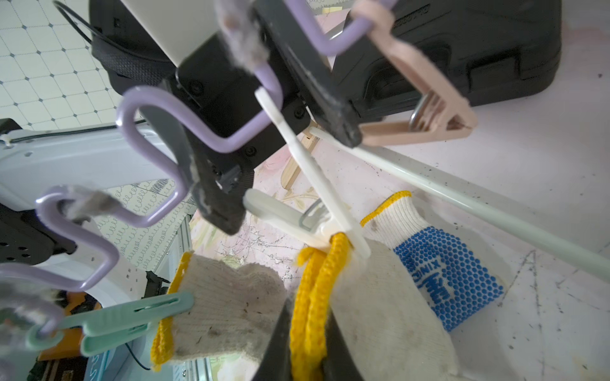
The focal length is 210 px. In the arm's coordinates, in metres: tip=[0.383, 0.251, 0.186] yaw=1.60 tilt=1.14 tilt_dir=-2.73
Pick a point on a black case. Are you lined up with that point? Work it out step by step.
Black case: at (492, 43)
Where the gripper would land if it went straight down: (413, 317)
Offset right in the image ≈ 0.130 m
Offset up in the image ≈ 0.184 m
Image right, in the arm's axes = (cos(yaw), sin(yaw)) = (cos(1.60), sin(1.60)) = (-0.029, 1.000)
Image up, in the arm's axes = (-sin(yaw), cos(yaw)) = (-1.000, -0.029)
Move = offset right * image right + offset up * image up = 0.130 * (-0.029, 1.000) + 0.184 * (-1.000, -0.029) = (-0.188, 0.125) m
Goal = tip + move = (0.383, 0.251) + (-0.188, 0.125) = (0.195, 0.376) m
Distance to move = sqrt((-0.188)^2 + 0.125^2) = 0.226 m
Lined up (within 0.02 m)? 0.226 >= 0.02, so no
